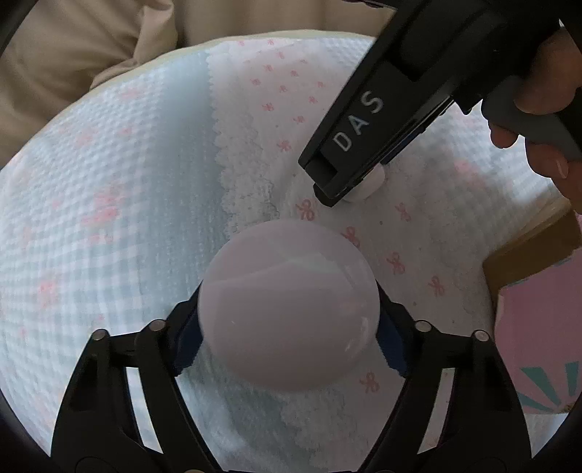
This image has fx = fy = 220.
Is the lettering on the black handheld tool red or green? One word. White
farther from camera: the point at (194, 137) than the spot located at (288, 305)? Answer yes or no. yes
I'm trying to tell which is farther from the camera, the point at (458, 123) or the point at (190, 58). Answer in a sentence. For the point at (458, 123) versus the point at (190, 58), the deeper object is the point at (190, 58).
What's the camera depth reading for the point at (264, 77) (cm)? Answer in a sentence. In this image, the depth of the point at (264, 77) is roughly 21.4 cm.
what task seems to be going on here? Picking up a small round object
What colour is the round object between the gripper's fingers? It's a pale pinkish white.
